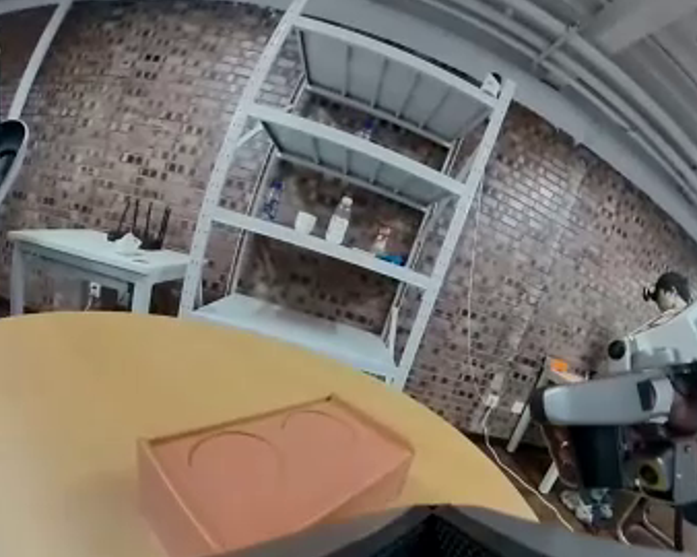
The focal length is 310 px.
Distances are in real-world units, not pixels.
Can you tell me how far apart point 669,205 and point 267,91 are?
10.669ft

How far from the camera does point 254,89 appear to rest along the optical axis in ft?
4.08

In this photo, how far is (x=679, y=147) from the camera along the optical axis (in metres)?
1.51

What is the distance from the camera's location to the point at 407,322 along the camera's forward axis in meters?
1.96

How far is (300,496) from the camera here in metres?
0.21

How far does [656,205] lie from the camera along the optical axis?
1946 mm

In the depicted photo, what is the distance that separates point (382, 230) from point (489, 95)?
2.674 ft

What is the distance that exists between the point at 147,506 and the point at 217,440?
0.280ft

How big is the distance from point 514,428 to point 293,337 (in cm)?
195.2

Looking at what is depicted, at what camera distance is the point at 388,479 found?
277mm

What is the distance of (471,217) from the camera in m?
2.00

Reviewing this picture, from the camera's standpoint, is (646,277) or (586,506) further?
(646,277)

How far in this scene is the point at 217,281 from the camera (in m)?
2.02

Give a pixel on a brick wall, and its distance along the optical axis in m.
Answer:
(584, 242), 1.983 m

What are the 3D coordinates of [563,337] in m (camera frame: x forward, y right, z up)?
(2.027, 1.672, -0.401)

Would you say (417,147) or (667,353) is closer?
(667,353)

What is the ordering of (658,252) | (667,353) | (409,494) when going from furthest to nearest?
1. (658,252)
2. (409,494)
3. (667,353)

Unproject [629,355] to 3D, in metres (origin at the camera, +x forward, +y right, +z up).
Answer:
(0.186, 0.231, -0.054)
